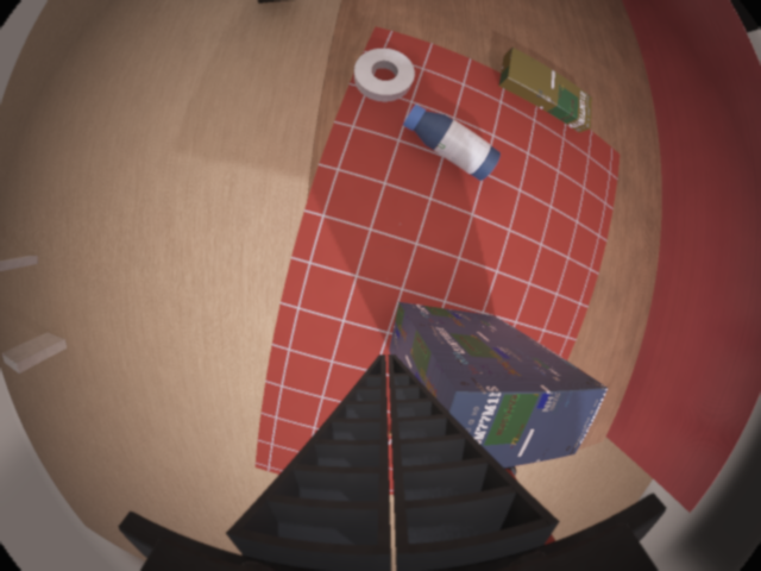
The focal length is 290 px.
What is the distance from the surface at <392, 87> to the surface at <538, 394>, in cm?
33.3
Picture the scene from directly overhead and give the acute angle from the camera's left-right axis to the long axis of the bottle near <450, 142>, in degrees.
29
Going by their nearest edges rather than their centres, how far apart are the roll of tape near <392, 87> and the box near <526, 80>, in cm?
12.4
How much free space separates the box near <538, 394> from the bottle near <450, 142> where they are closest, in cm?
16.0
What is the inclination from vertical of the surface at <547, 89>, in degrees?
89
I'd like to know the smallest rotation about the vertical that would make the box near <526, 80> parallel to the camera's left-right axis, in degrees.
15
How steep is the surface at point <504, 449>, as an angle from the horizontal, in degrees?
0
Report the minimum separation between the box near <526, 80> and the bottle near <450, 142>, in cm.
10.8
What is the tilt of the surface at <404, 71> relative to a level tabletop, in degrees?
1
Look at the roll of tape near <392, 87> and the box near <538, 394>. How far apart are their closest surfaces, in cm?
24.6
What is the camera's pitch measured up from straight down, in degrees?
12
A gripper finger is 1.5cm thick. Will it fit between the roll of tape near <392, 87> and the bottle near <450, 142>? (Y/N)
Y
